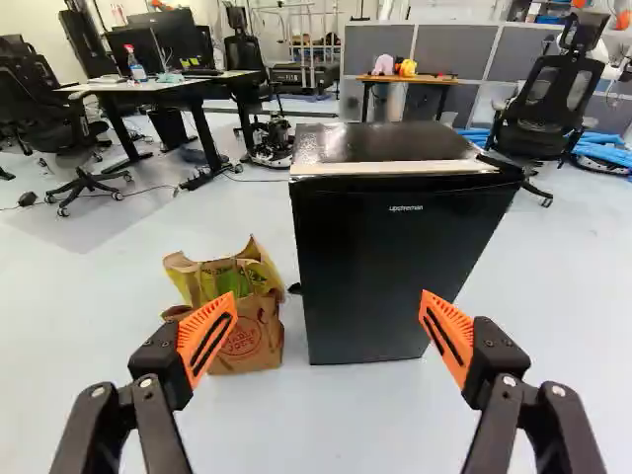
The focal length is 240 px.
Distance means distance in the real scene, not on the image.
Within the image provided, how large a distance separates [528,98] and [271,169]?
6.828 ft

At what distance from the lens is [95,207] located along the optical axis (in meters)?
1.834

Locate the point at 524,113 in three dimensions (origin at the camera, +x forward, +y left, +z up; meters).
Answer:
(1.556, -1.341, 0.899)

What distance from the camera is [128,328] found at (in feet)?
3.410

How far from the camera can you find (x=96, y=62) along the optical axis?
3.281m

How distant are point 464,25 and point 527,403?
3.477m

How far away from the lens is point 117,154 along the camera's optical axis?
2.738 meters

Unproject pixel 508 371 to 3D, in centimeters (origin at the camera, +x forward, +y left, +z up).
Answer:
(10.7, -8.4, -5.8)

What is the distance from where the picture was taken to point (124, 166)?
2467mm

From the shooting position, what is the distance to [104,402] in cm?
9.5

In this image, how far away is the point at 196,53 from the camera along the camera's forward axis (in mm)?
1765

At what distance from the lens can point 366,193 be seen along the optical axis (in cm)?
44.5

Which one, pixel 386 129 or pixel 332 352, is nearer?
pixel 386 129

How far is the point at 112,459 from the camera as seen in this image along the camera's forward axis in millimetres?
92

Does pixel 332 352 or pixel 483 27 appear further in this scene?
pixel 483 27

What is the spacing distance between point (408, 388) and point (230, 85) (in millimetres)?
2274

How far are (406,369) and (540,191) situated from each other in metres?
1.900

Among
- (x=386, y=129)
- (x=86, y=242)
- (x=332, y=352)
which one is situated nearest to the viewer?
(x=386, y=129)

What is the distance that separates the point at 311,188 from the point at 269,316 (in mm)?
561

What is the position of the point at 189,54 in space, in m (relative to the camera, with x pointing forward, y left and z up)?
(1.768, 1.048, 1.467)

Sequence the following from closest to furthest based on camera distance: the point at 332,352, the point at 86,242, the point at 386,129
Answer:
the point at 386,129 < the point at 332,352 < the point at 86,242

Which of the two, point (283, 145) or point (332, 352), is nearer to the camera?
point (332, 352)

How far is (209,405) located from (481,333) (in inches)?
39.22
